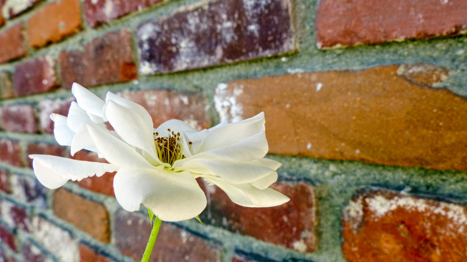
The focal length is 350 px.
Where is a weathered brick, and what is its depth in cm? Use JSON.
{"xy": [268, 219], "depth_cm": 30.5}
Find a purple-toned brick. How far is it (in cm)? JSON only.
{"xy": [35, 76], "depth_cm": 50.3}
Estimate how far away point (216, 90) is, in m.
0.32
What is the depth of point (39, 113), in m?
0.50
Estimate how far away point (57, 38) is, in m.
0.46
